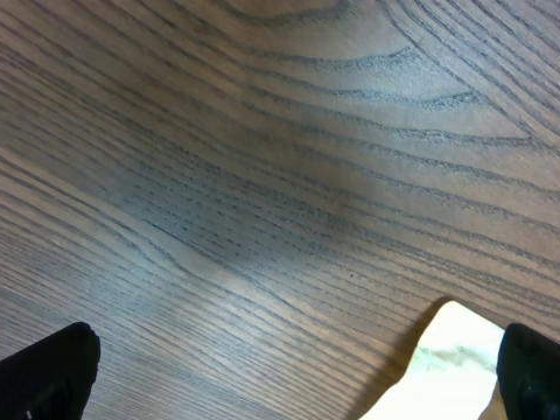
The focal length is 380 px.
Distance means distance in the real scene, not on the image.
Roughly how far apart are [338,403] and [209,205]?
0.138 meters

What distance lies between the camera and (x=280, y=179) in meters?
0.169

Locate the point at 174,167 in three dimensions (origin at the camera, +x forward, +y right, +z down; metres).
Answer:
(0.168, -0.046, -0.019)

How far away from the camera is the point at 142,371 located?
0.697 ft

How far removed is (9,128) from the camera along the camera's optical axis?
165 millimetres

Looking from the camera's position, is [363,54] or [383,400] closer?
[363,54]

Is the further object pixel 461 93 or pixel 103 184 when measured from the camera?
pixel 103 184

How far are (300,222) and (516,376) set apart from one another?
0.110m

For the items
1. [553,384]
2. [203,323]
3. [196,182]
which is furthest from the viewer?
[203,323]

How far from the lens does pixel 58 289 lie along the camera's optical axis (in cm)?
19.4

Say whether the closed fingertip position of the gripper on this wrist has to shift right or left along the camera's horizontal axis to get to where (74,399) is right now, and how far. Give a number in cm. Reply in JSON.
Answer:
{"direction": "left", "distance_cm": 5.0}

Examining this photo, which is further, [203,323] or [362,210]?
[203,323]

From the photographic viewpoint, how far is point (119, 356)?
20.9 centimetres

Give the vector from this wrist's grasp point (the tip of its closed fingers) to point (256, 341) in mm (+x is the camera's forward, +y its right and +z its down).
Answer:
(107, -15, 36)

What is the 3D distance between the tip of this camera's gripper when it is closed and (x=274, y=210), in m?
0.086

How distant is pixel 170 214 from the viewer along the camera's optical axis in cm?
17.7

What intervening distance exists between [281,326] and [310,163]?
8.8 centimetres

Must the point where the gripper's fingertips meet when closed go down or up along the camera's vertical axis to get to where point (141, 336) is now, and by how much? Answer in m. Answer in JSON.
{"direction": "down", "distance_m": 0.033}

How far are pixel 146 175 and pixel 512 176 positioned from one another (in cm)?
16.3

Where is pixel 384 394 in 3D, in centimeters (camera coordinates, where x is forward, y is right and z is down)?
(21.4, 6.0, 10.6)

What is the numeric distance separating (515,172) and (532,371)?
0.380 ft

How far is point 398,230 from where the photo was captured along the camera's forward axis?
0.176 m

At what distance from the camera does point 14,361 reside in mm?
73

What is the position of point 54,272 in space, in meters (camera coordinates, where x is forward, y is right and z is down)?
(0.190, -0.111, 0.031)

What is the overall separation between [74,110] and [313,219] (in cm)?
11.2

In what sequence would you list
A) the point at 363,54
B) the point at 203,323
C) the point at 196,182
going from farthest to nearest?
the point at 203,323
the point at 196,182
the point at 363,54

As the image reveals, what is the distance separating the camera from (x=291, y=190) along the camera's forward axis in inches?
6.72
